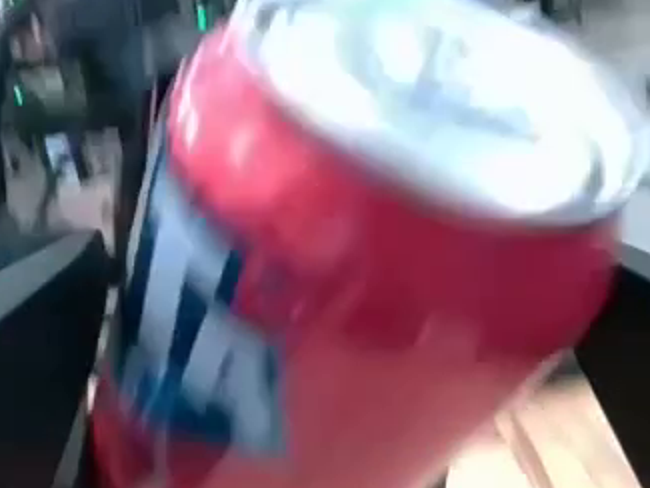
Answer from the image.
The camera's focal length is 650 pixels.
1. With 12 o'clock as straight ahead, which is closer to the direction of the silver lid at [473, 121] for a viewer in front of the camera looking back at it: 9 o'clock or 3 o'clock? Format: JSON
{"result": "9 o'clock"}
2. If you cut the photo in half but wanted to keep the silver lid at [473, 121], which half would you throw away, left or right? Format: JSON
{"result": "left"}
